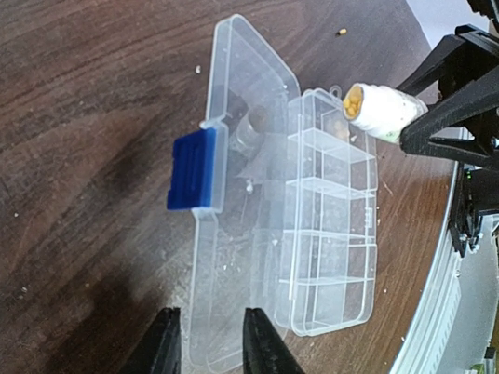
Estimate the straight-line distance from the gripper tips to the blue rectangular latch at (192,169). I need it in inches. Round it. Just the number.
2
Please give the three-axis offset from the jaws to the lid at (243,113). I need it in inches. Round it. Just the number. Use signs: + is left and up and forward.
0, 2, 2
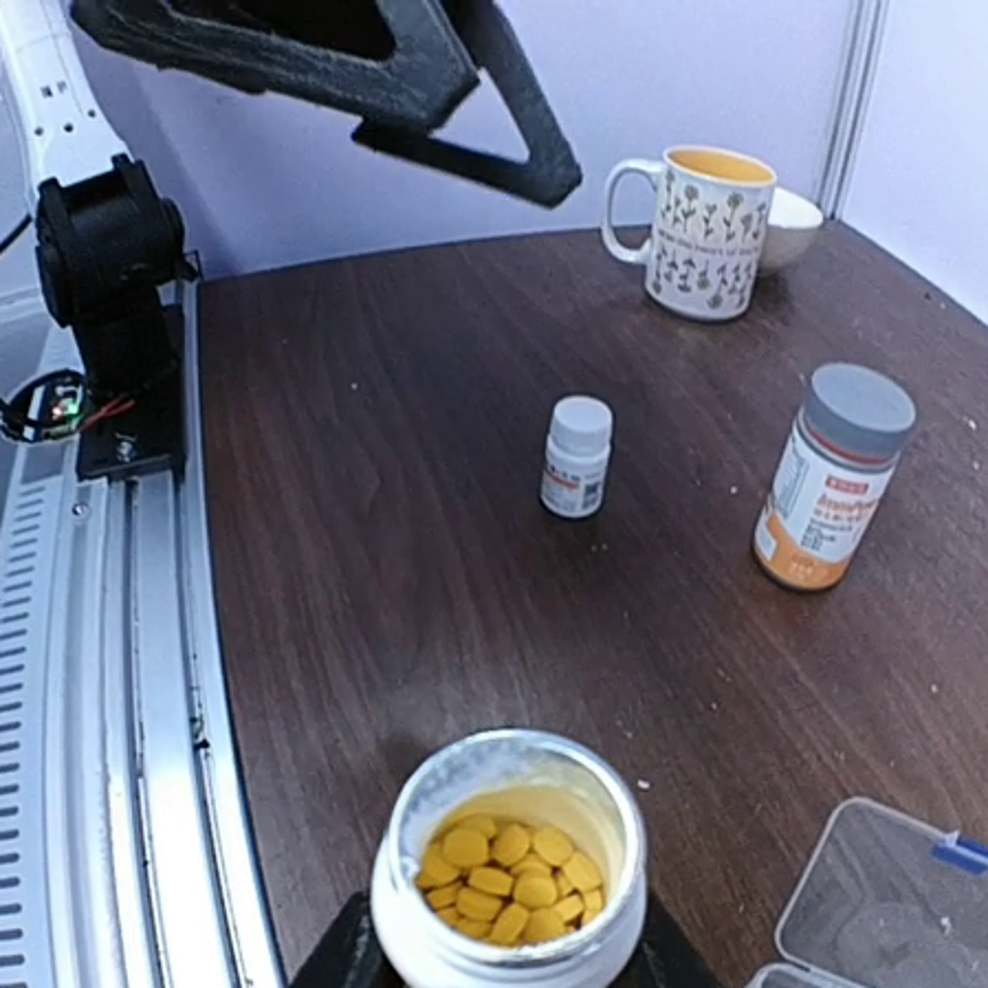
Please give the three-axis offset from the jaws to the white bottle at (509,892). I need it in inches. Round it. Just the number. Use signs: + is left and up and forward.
0, 1, -1
